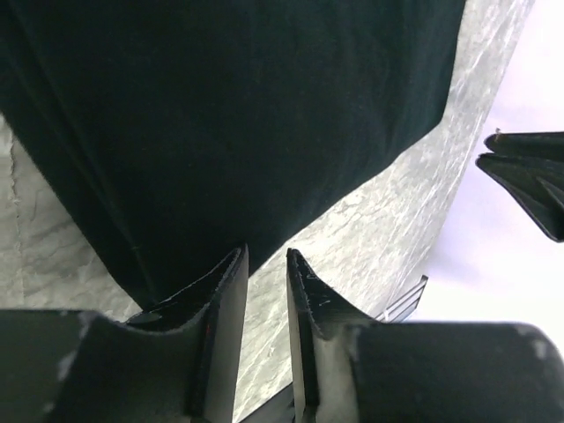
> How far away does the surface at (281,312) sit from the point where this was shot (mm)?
About 285 millimetres.
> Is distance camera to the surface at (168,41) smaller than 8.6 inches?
Yes
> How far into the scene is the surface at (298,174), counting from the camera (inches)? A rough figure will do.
That's 8 inches.
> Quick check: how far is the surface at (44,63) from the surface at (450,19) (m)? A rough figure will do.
approx 0.29 metres
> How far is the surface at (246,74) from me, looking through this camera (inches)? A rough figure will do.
6 inches.
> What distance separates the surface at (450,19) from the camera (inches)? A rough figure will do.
I'd estimate 11 inches.
